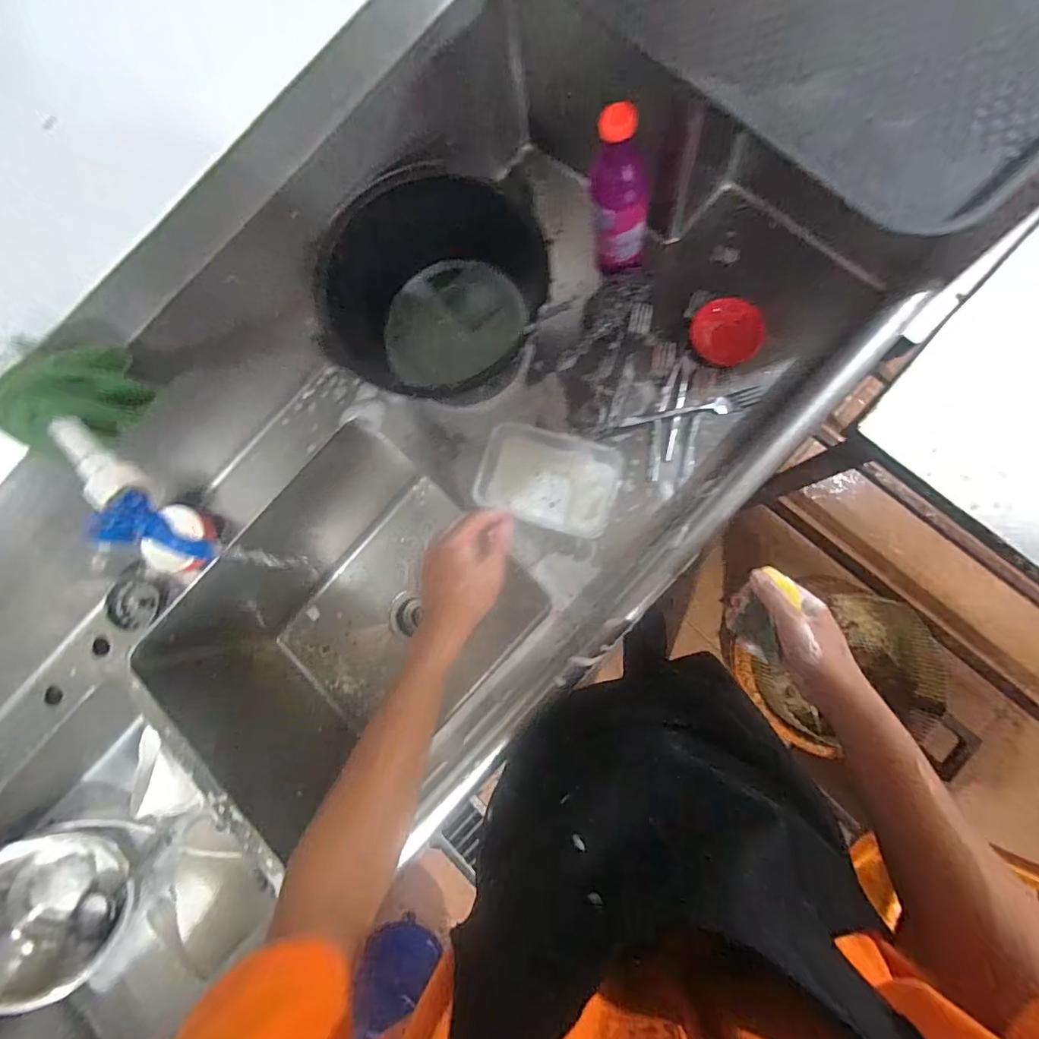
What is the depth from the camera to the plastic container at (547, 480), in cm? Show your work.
Edge pixels: (481, 458), (616, 500)
True span across the view: about 18.4 cm
Apparent span = sqrt((616 - 481)^2 + (500 - 458)^2) = 141 px
Focal length: about 490 px
Depth = focal length * true span / apparent span = 490 * 18.4 / 141 = 63.9 cm
